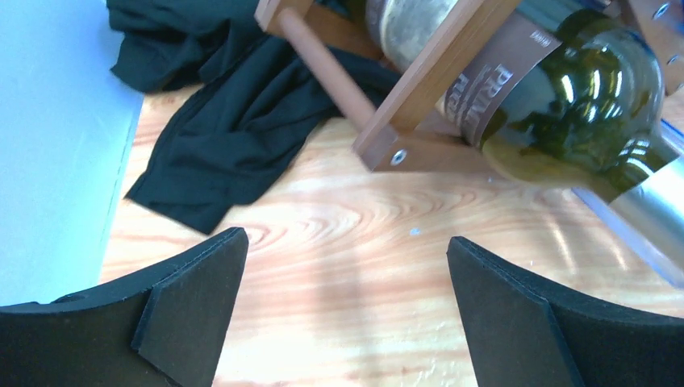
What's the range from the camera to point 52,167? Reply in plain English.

About 32.8 centimetres from the camera.

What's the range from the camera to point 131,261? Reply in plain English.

About 31.6 centimetres from the camera.

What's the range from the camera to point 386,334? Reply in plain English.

About 26.2 centimetres from the camera.

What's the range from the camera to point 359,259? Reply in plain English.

About 29.1 centimetres from the camera.

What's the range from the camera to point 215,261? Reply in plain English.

About 11.8 centimetres from the camera.

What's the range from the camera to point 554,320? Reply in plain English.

About 7.2 centimetres from the camera.

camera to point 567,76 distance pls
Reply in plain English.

13.0 centimetres, roughly.

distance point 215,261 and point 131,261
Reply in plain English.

roughly 25.4 centimetres

